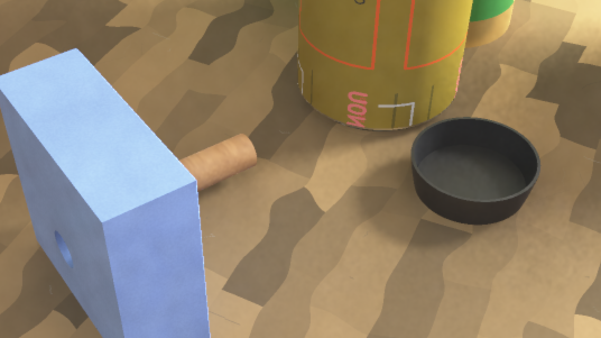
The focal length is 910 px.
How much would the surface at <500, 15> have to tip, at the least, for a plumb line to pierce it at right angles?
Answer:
89°
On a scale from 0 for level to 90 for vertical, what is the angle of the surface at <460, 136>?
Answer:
79°
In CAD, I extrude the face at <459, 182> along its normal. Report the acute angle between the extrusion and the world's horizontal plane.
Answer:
90°
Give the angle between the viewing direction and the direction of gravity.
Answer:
48°
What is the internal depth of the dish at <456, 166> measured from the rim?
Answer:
1.3 cm
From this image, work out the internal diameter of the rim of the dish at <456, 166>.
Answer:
4.9 cm
